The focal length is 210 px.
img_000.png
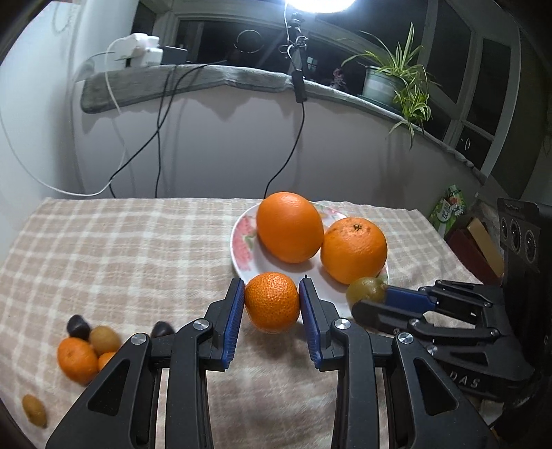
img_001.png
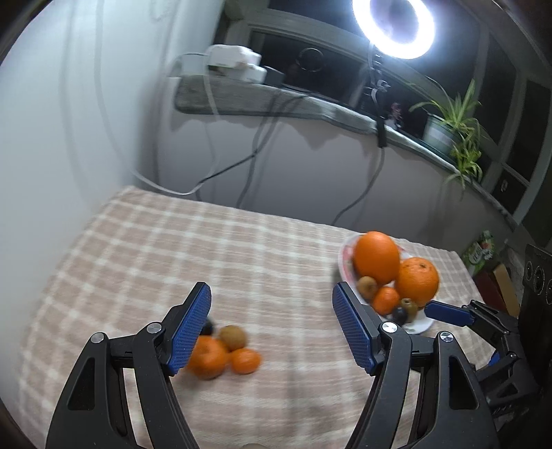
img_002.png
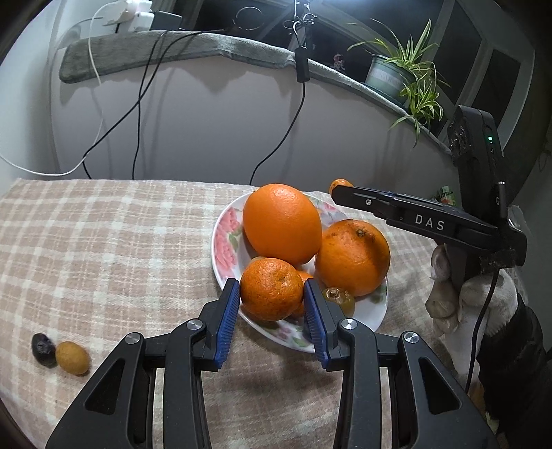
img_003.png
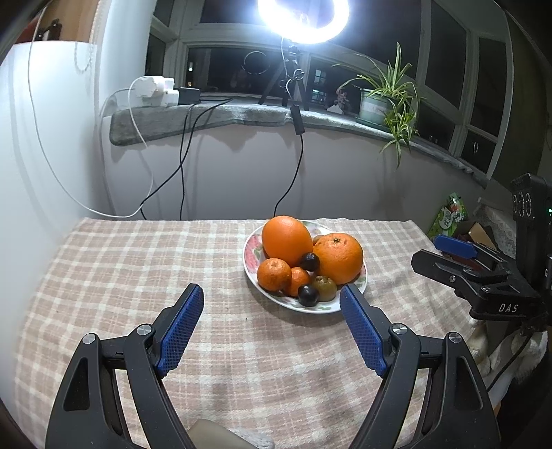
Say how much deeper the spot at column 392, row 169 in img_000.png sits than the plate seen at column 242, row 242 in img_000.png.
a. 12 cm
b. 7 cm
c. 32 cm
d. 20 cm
c

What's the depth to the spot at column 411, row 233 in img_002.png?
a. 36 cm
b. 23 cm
a

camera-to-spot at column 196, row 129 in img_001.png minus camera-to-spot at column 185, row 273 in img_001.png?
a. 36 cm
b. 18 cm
b

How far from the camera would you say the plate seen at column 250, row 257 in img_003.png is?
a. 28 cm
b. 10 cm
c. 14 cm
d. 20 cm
a

